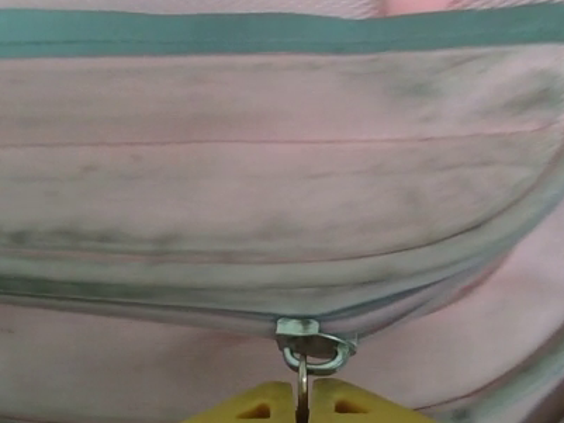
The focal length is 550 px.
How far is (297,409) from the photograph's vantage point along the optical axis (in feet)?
0.264

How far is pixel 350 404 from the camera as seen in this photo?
82 mm

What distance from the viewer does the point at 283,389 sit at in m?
0.087

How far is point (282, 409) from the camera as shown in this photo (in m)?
0.081
